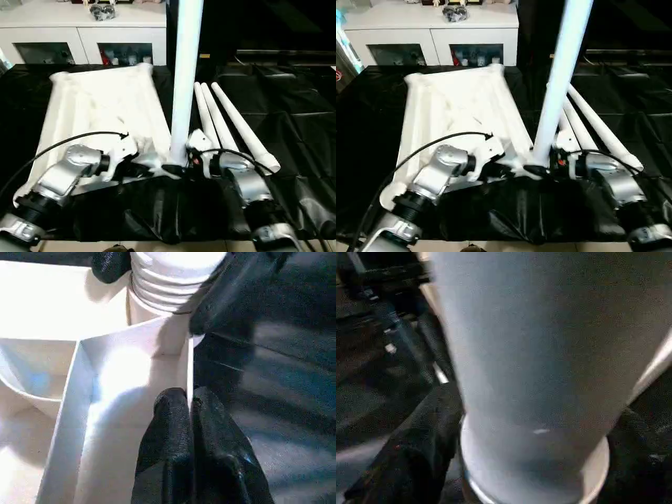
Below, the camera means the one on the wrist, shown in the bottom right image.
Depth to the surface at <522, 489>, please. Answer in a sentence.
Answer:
The depth at the surface at <522, 489> is 0.074 m.
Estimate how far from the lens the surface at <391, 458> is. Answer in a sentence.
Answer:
From the viewpoint of this photo, the surface at <391, 458> is 0.063 m away.
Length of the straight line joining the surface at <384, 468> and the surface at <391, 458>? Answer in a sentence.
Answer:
The surface at <384, 468> and the surface at <391, 458> sit about 0.003 m from each other.
